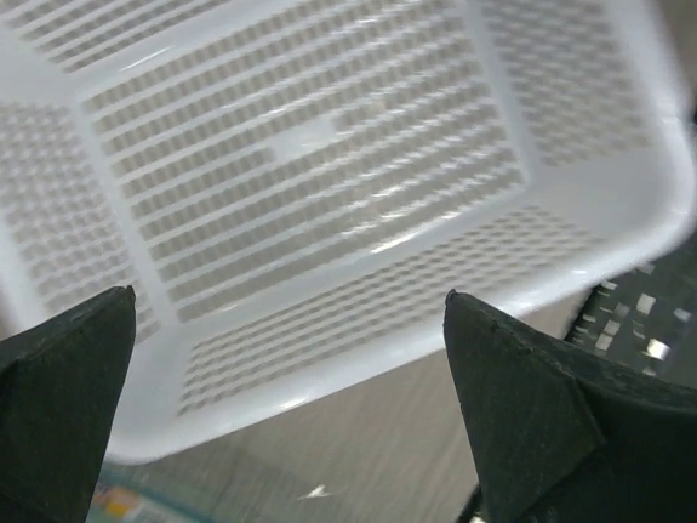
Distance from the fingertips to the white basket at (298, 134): 23.0 centimetres.
